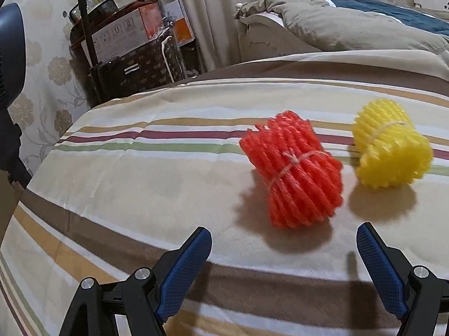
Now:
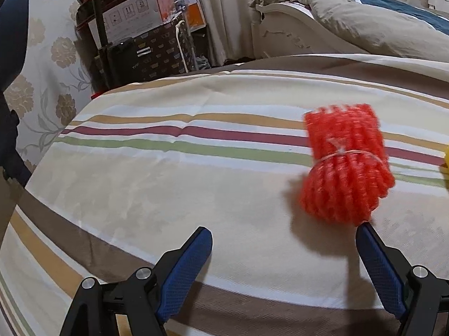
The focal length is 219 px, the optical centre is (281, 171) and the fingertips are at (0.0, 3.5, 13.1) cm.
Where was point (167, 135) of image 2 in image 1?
[129, 138]
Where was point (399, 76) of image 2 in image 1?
[334, 69]
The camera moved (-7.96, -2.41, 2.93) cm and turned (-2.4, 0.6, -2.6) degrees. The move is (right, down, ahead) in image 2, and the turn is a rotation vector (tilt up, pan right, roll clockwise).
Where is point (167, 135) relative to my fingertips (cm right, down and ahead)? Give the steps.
In image 1: (129, 138)
Lens distortion: too large to triangulate
Depth ≈ 19.0 cm
Right of the camera ≈ -11.0 cm
Down from the camera ≈ -3.4 cm
Offset = (right, down, depth) - fingertips = (-11.0, -3.4, 19.0) - (0.0, 3.5, 13.1) = (-11.0, -6.9, 5.9) cm
Would the fingertips close on that exact spot? no
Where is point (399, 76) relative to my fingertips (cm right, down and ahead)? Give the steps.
In image 1: (334, 69)
Lens distortion: too large to triangulate
Depth ≈ 23.5 cm
Right of the camera ≈ 15.3 cm
Down from the camera ≈ -12.3 cm
Offset = (right, down, depth) - fingertips = (15.3, -12.3, 23.5) - (0.0, 3.5, 13.1) = (15.3, -15.8, 10.4) cm
Would the fingertips close on that exact spot? no
